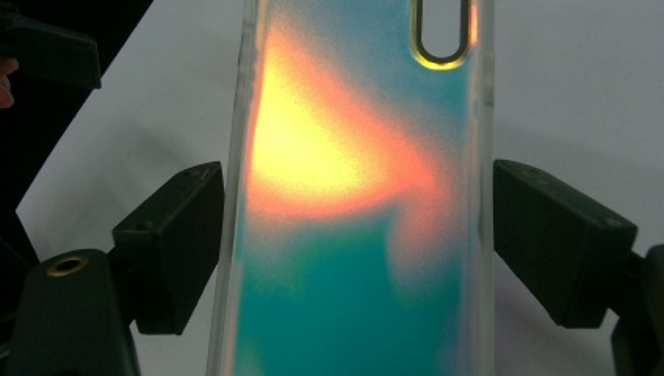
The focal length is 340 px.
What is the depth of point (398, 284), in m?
0.081
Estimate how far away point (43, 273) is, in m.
0.061
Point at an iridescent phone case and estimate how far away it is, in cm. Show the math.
Position in the image: (353, 296)
Edges: (227, 187), (488, 188)
Apparent size = sqrt((488 - 227)**2 + (188 - 187)**2) = 261 px
Physical size ~ 6.6 cm
Distance = focal length * physical size / apparent size = 340 * 6.6 / 261 = 8.6 cm
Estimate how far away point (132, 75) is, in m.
0.351
